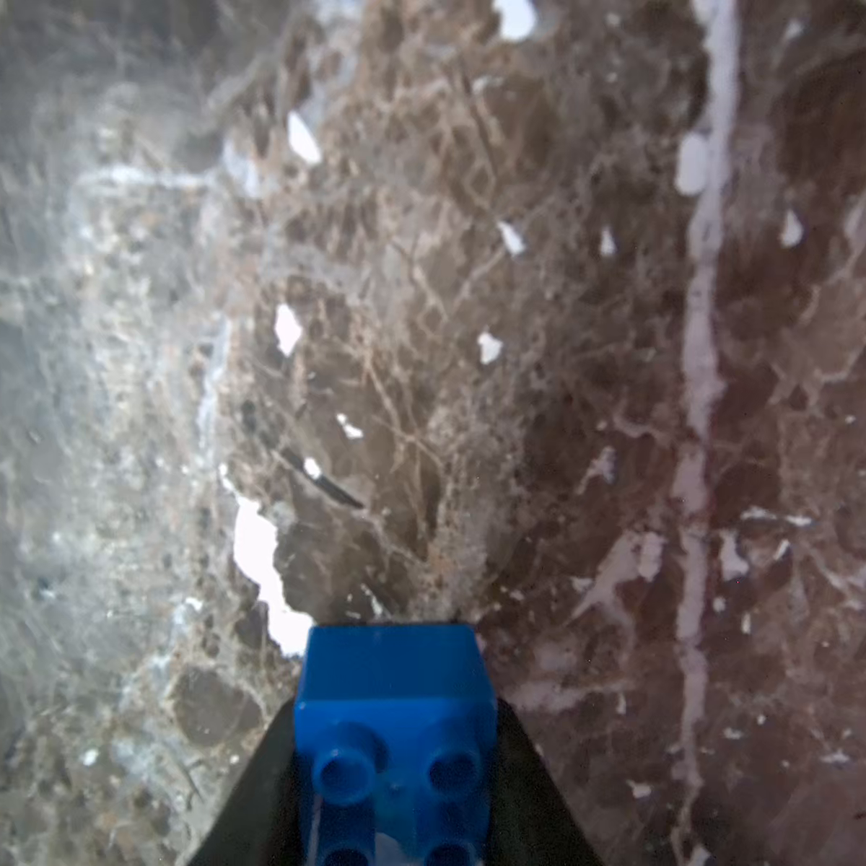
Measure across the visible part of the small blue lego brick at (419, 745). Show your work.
True size ≈ 3.2 cm
Endpoints: (295, 745), (494, 745)
Size in the image = 494 − 295 = 199 px
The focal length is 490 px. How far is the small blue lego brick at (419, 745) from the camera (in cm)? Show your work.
Distance from the camera = focal length × true size ÷ size in the image = 490 × 3.2 ÷ 199 = 7.9 cm
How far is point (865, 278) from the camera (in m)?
0.084
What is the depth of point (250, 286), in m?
0.077
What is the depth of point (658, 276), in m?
0.081
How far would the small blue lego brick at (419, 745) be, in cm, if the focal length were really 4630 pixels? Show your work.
Distance from the camera = focal length × true size ÷ size in the image = 4630 × 3.2 ÷ 199 = 74.5 cm
